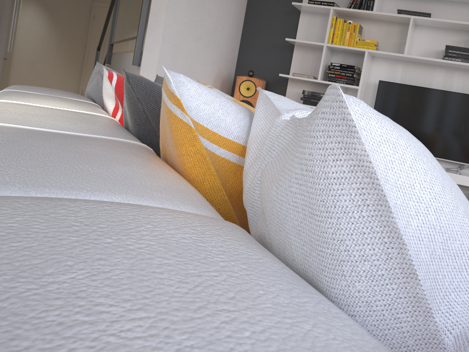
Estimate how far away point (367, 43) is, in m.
4.756
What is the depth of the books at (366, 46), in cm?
476.9
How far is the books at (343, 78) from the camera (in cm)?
485.3
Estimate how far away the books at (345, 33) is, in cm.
484.1
